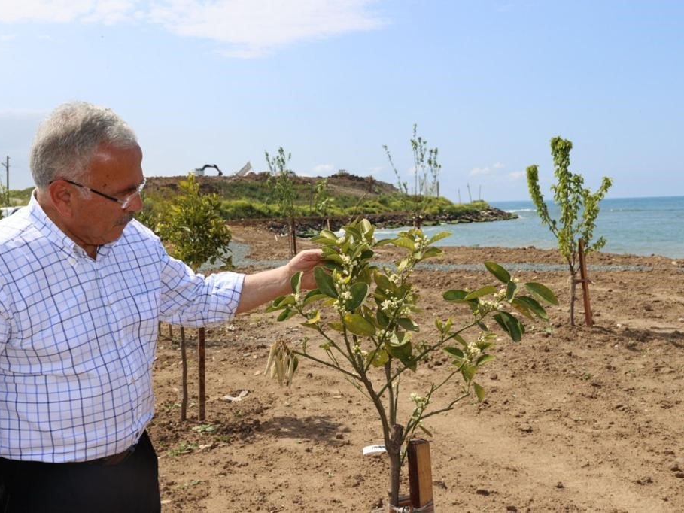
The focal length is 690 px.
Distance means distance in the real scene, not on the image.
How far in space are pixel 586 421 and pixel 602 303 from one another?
5.26m

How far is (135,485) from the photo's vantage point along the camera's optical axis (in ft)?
7.14

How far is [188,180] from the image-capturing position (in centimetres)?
580

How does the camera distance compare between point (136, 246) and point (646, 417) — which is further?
point (646, 417)

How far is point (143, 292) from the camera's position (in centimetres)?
222

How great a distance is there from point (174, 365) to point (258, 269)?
10256 millimetres

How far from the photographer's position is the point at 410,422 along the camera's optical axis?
256cm

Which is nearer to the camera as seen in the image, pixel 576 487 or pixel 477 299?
pixel 477 299

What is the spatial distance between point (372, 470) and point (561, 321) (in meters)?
5.02

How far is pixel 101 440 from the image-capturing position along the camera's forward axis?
6.69ft

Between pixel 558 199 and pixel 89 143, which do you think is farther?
pixel 558 199

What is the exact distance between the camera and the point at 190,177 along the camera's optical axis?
5.72 meters

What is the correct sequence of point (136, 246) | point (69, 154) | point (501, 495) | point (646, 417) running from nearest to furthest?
1. point (69, 154)
2. point (136, 246)
3. point (501, 495)
4. point (646, 417)

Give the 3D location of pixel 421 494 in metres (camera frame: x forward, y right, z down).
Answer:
(2.44, 0.28, 0.84)

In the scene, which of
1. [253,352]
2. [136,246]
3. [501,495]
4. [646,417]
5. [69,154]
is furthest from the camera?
[253,352]

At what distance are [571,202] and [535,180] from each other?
666 millimetres

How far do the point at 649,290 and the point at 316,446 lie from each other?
27.2 feet

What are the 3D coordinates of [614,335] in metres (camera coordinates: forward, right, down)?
(8.14, 3.19, 0.92)

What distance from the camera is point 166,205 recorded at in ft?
22.8

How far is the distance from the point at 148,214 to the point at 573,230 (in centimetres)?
641

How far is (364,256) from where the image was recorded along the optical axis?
7.30 ft

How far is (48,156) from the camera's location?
6.35ft

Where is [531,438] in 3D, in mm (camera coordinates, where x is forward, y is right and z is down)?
(5143, 1407, 1349)
